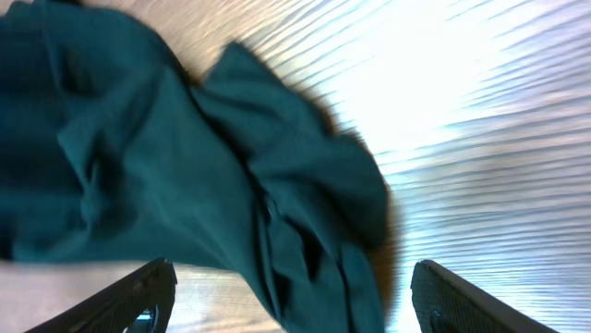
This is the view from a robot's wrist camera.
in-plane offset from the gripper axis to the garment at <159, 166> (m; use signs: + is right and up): [-0.135, -0.054]
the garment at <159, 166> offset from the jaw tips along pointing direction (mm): 198
